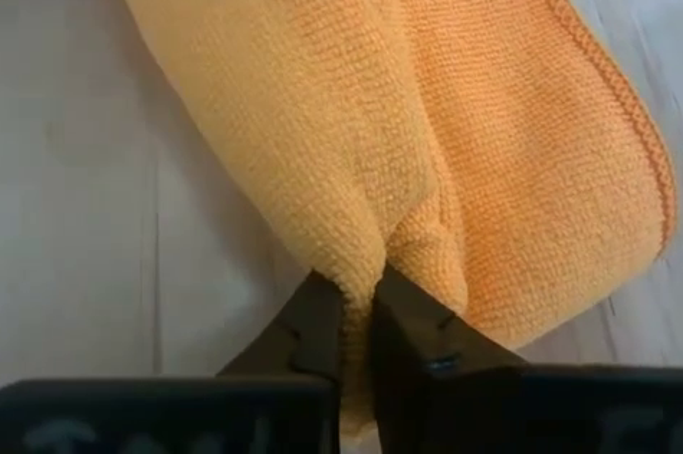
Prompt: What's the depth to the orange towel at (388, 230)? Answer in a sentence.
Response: The z-distance from the camera to the orange towel is 9.9 cm.

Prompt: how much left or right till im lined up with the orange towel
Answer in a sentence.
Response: For the fingers to line up with the orange towel, the hand should shift 0.9 cm to the right.

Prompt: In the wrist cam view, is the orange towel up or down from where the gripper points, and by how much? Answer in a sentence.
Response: The TCP, moving up or down in the tool frame to center on the orange towel, needs to go 1.4 cm up.

